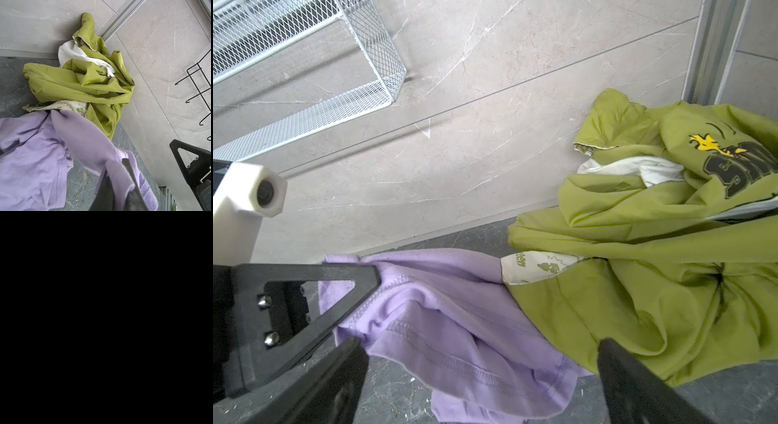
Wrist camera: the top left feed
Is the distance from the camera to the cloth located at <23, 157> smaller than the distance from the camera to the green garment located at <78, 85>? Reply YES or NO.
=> YES.
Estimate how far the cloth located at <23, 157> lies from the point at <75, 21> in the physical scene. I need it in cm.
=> Around 37 centimetres, point to point.
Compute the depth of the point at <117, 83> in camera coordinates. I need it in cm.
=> Looks like 33 centimetres.
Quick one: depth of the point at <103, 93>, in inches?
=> Somewhere near 14 inches.
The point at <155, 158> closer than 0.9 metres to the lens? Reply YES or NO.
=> YES.
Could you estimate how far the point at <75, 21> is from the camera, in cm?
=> Looks like 38 centimetres.
